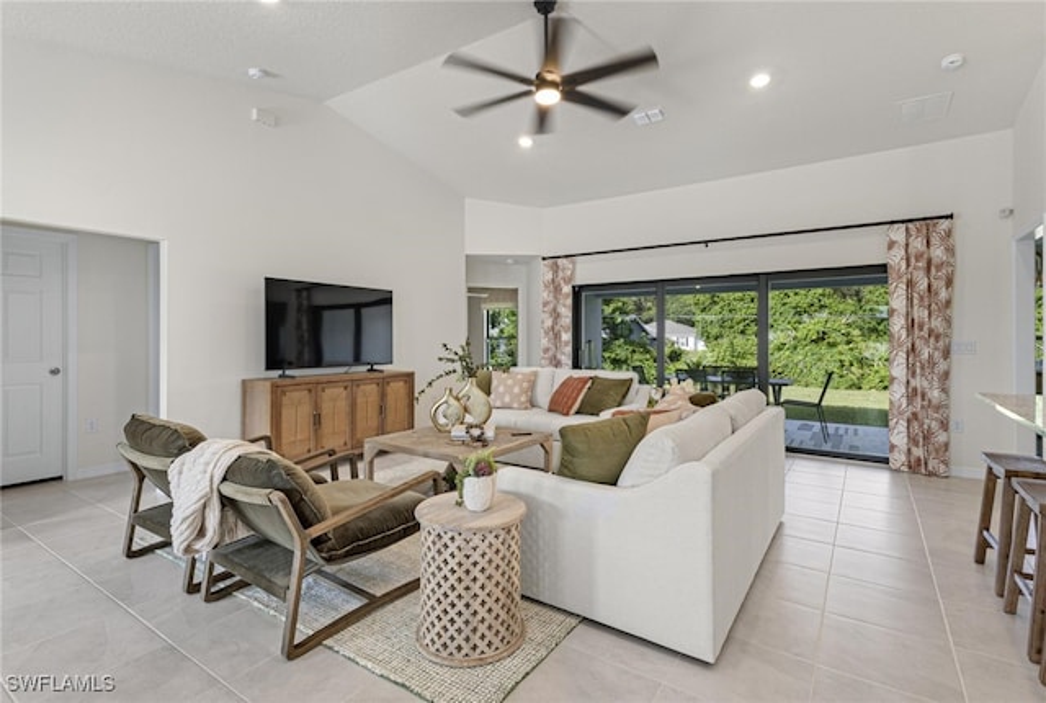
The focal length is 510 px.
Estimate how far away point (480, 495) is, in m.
2.04
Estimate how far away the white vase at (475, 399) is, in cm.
386.9
